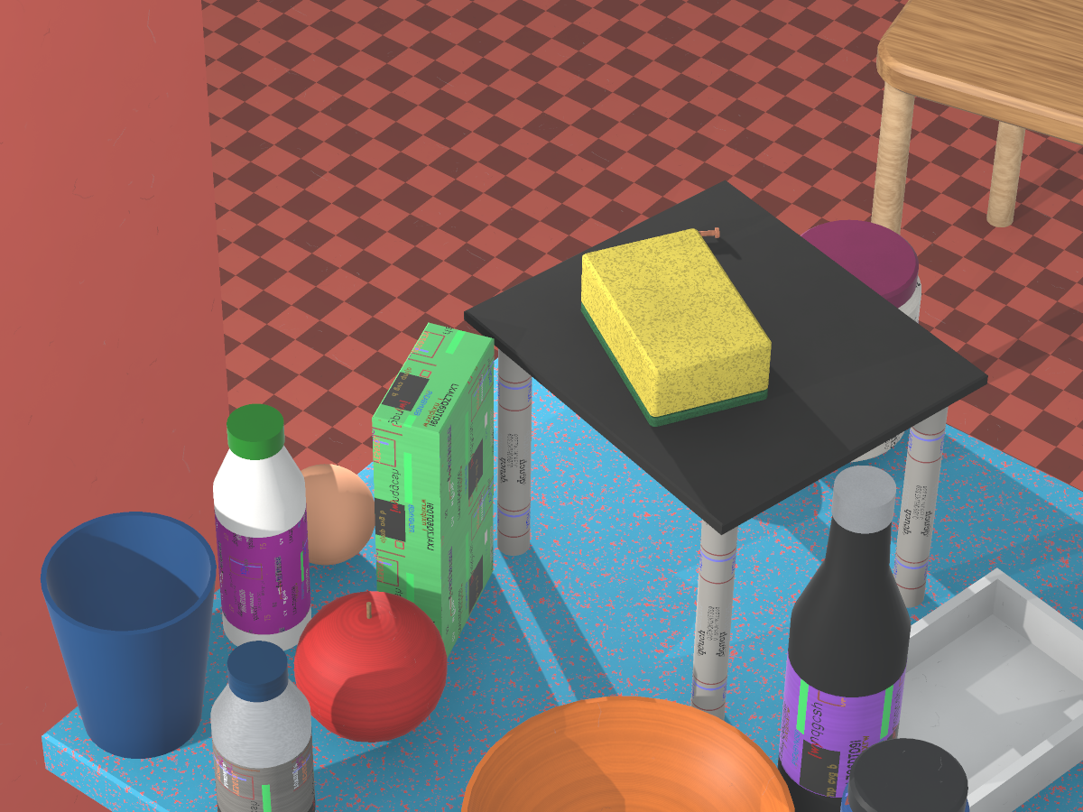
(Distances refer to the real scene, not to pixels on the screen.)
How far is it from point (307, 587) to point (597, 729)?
186 mm

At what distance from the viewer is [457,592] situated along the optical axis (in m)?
1.827

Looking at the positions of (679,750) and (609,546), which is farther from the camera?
(609,546)

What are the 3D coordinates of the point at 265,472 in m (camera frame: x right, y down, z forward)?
(-0.145, 0.035, 1.765)

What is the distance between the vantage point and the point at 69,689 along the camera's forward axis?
248.0 cm

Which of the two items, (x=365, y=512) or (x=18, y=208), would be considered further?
(x=18, y=208)

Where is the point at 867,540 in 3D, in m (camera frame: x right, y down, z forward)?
(0.157, 0.065, 1.615)

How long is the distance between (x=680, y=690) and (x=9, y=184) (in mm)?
615

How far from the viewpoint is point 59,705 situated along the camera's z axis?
97.51 inches

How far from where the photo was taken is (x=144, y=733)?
176.7 centimetres

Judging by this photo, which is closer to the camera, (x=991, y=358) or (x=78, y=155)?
(x=78, y=155)

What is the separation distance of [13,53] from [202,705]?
0.514m

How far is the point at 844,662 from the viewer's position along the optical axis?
5.416 feet

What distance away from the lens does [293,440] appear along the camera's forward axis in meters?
3.284

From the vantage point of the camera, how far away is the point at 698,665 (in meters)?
1.776

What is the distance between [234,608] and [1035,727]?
17.27 inches

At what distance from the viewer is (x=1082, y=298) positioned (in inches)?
136.22

